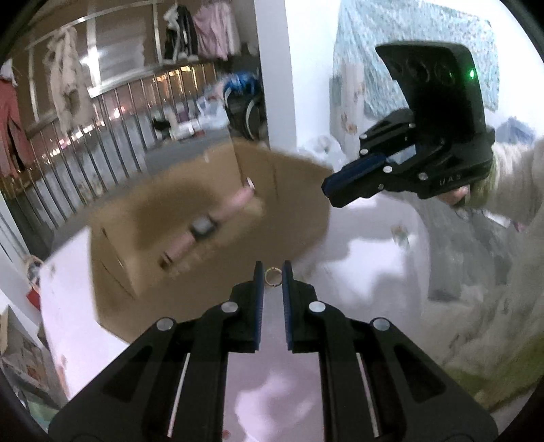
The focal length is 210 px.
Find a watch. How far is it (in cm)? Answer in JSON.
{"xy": [203, 226], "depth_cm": 32.0}
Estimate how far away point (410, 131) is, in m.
0.144
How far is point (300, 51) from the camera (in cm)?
101.6
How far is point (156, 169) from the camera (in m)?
1.073
